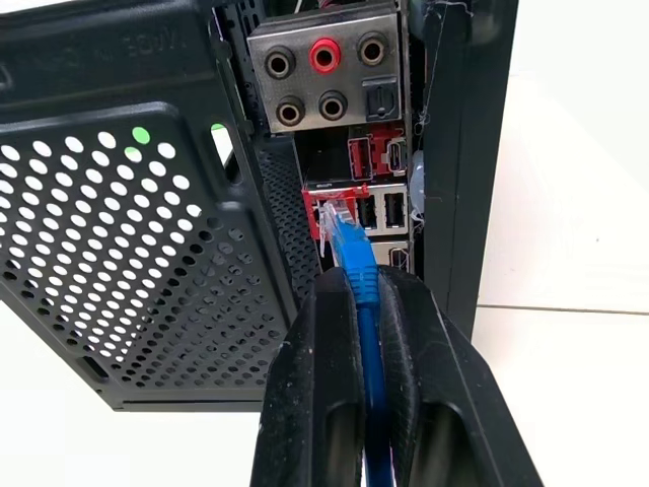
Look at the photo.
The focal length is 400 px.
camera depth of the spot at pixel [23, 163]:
11.8 cm
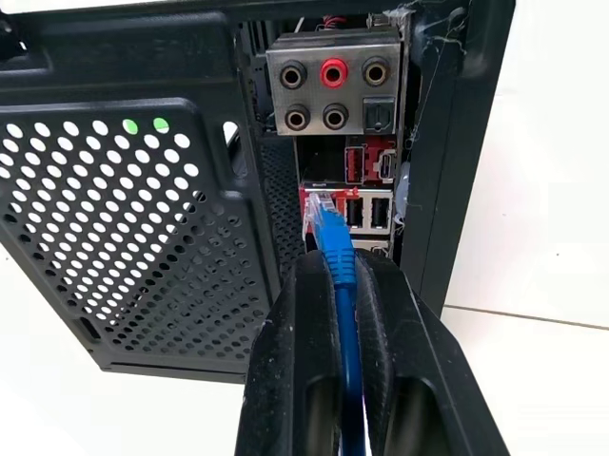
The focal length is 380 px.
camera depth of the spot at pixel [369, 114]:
10.7 cm
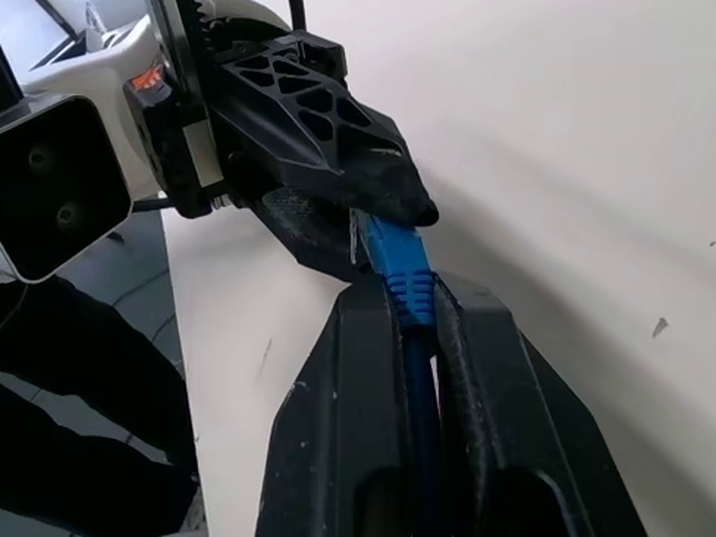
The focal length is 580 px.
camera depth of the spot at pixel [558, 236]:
20.7 cm
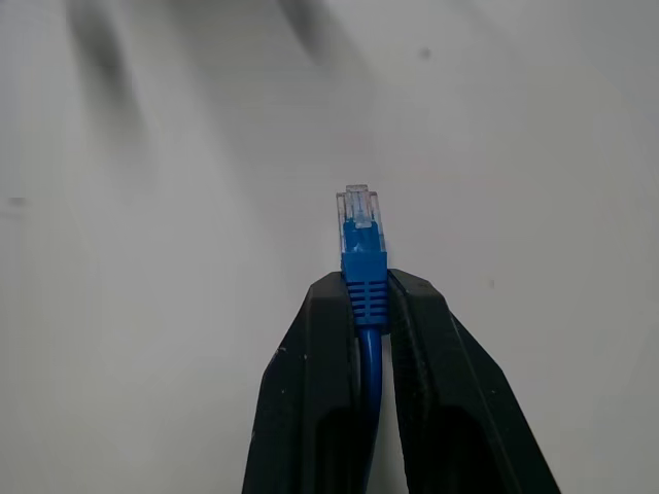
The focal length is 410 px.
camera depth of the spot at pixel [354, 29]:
17.3 cm
